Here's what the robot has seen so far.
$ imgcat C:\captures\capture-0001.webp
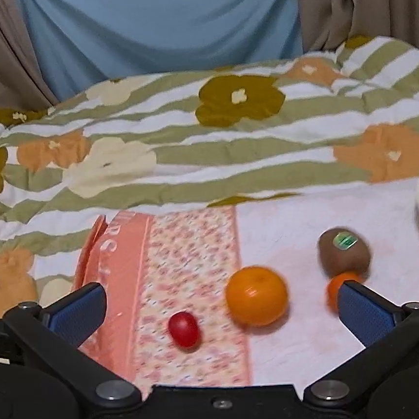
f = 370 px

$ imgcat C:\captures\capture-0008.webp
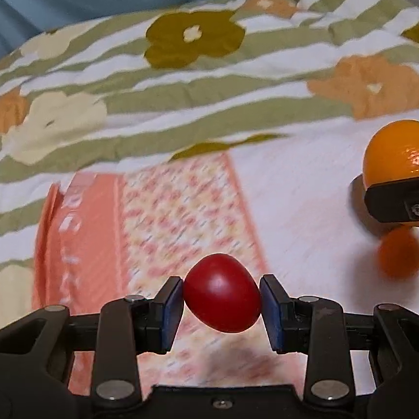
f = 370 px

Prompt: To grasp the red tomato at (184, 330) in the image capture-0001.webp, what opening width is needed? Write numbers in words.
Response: three centimetres

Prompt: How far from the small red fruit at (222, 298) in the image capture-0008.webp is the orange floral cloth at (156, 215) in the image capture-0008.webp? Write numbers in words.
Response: nineteen centimetres

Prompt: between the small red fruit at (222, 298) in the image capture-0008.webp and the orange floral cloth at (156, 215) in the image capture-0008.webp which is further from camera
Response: the orange floral cloth

